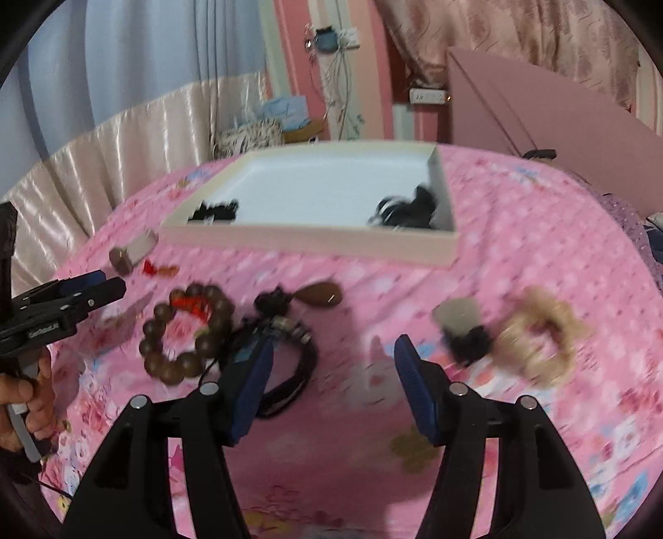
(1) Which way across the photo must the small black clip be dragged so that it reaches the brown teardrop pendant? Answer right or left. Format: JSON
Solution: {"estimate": "left"}
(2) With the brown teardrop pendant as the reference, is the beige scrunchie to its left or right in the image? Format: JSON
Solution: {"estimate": "right"}
